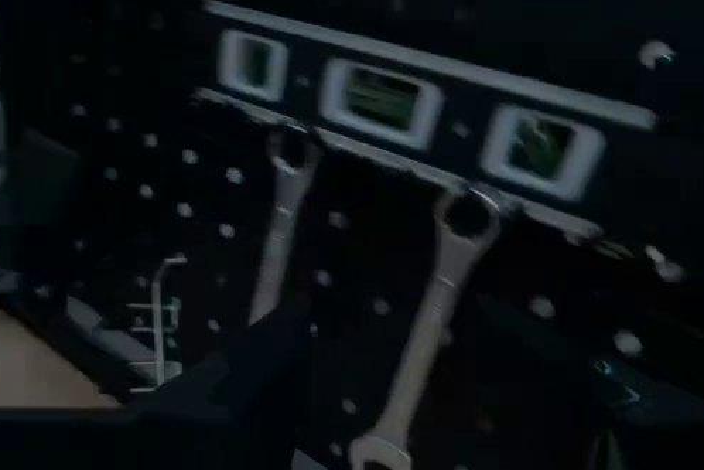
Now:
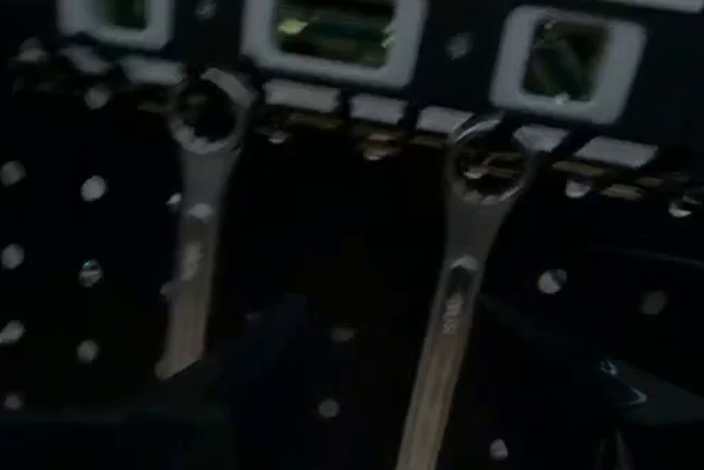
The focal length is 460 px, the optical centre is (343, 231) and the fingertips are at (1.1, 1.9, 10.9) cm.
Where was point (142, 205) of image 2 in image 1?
[261, 192]
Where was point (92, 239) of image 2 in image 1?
[232, 207]
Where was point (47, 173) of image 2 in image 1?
[209, 160]
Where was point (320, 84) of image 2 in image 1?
[368, 142]
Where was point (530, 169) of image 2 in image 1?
[497, 225]
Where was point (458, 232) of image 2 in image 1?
[445, 258]
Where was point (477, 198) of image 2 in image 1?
[457, 237]
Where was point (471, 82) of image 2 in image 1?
[469, 156]
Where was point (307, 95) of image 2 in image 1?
[361, 147]
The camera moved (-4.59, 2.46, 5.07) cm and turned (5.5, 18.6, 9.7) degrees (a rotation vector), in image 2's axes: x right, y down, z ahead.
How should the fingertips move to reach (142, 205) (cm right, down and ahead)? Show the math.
Same point in image 1: (261, 192)
Lens distortion: small
With the camera's turn undone = (261, 192) rotated by (-5.5, -18.6, -9.7) degrees = (90, 264)
Disparity in y = 264 − 205 = 59 px
Pixels from centre = 264 − 231 = 33 px
Depth = (focal length × move down − pixels from centre × move ahead) ÷ disparity = (460 × 2.46 − 33 × 5.07) ÷ 59 = (1131.6 − 167.31) ÷ 59 = 964.29 ÷ 59 = 16.3 cm
Right of the camera = (x − centre x) × depth ÷ focal length = (142 − 343) × 16.3 ÷ 460 = -7.1 cm
Down from the camera = (y − centre y) × depth ÷ focal length = (205 − 231) × 16.3 ÷ 460 = -0.9 cm
Offset = (right, down, depth) − fingertips = (-7.1, -0.9, 16.3) − (1.1, 1.9, 10.9) = (-8.2, -2.8, 5.4) cm
Between the fingers? no
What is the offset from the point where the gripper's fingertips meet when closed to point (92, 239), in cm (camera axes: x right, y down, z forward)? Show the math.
Same point in image 1: (232, 207)
Lens distortion: small
With the camera's turn undone = (232, 207) rotated by (-5.5, -18.6, -9.7) degrees = (55, 287)
Disparity in y = 287 − 239 = 48 px
Pixels from centre = 287 − 231 = 56 px
Depth = (focal length × move down − pixels from centre × move ahead) ÷ disparity = (460 × 2.46 − 56 × 5.07) ÷ 48 = (1131.6 − 283.92) ÷ 48 = 847.68 ÷ 48 = 17.7 cm
Right of the camera = (x − centre x) × depth ÷ focal length = (92 − 343) × 17.7 ÷ 460 = -9.7 cm
Down from the camera = (y − centre y) × depth ÷ focal length = (239 − 231) × 17.7 ÷ 460 = 0.3 cm
Offset = (right, down, depth) − fingertips = (-9.7, 0.3, 17.7) − (1.1, 1.9, 10.9) = (-10.8, -1.6, 6.8) cm
Between the fingers? no
